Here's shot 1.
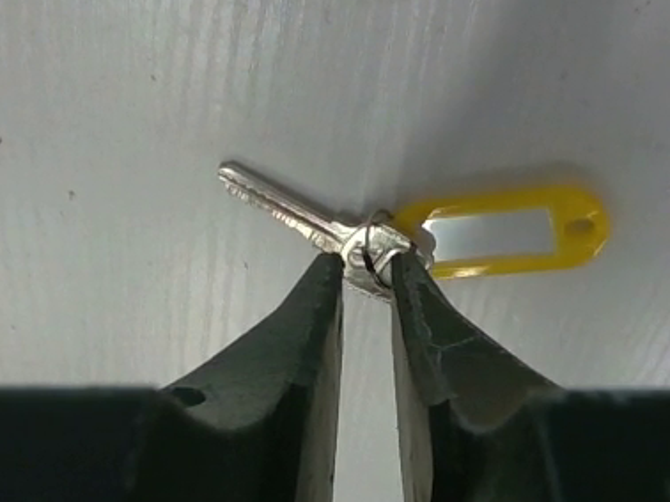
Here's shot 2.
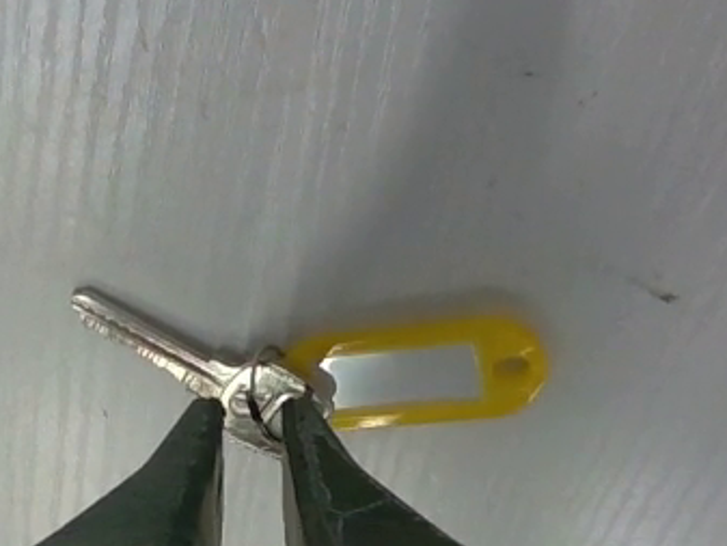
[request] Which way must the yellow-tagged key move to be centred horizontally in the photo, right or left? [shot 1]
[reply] Left
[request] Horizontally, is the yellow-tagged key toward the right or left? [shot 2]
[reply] Right
